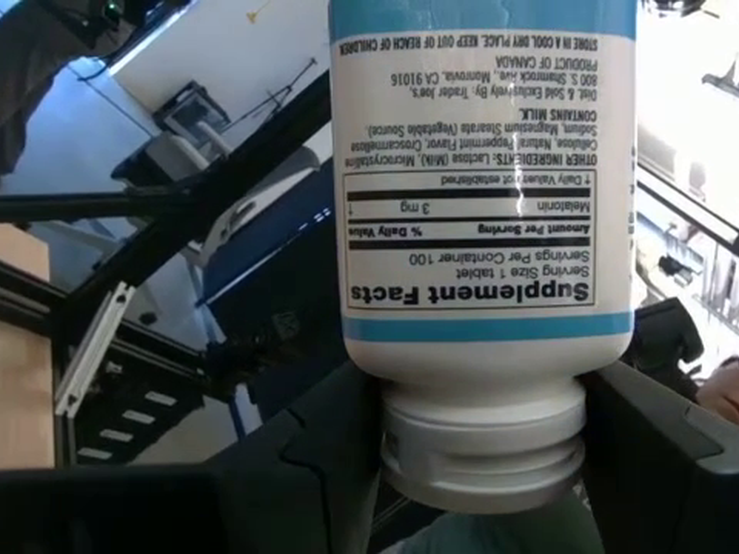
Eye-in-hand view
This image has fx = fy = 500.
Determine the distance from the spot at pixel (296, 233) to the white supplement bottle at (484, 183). roughly 2.791 meters
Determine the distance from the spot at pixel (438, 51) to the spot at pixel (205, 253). roughly 2.241 meters
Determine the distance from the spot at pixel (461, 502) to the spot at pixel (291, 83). roughly 4.408 meters
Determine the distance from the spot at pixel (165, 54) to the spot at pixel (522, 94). roughly 4.360 meters
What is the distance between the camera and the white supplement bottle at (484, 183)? roughly 0.072 meters
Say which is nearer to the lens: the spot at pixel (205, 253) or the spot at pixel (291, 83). the spot at pixel (205, 253)
